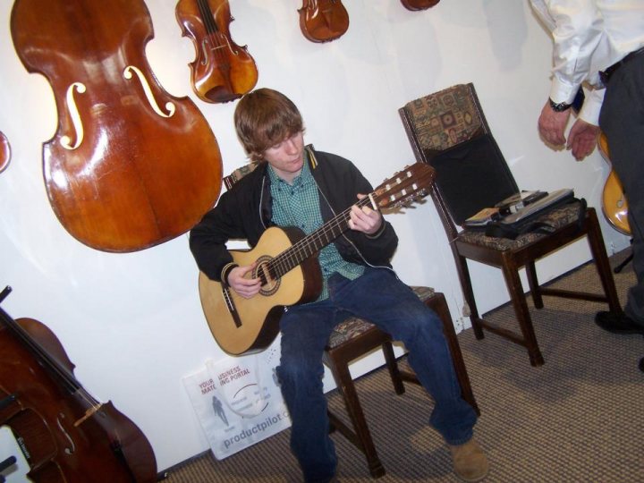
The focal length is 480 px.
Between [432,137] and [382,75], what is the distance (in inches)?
15.3

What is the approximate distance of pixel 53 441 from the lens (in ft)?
5.17

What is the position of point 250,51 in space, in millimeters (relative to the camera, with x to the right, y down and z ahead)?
(-314, -840, 2109)

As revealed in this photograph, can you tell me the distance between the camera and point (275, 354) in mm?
2217

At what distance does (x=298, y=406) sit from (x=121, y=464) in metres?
0.77

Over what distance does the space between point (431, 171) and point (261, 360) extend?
4.05ft

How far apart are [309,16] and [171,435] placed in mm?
1964

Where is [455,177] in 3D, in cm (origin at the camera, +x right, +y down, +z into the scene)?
(63, -30, 226)

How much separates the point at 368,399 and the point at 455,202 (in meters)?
1.00

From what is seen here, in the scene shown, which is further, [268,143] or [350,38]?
[350,38]

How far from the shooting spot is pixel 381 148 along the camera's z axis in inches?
92.2

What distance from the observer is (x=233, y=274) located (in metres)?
1.84

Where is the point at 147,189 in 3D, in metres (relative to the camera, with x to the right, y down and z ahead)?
(-0.70, -0.21, 1.92)

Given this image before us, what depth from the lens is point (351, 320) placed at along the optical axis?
172cm

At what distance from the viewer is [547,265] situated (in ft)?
8.64

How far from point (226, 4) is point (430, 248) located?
1.46m

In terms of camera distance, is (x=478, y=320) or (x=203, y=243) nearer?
(x=203, y=243)

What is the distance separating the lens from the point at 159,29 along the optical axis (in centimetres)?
198

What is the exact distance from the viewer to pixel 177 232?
2.02 meters

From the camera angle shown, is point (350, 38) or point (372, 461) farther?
point (350, 38)

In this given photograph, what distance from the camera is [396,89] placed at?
2.34 meters
